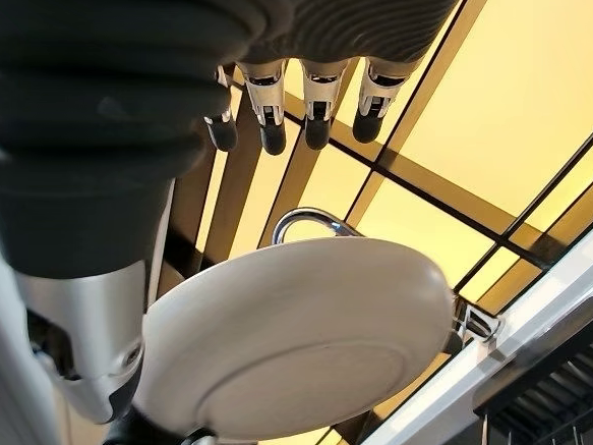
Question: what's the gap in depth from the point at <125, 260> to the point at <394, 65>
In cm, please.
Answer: I'd say 4.6 cm.

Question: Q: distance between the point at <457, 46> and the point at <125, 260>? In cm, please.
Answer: Looks like 82.7 cm.

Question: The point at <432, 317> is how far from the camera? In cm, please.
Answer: About 23.1 cm.

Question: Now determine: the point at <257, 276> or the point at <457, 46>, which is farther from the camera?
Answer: Probably the point at <457, 46>.

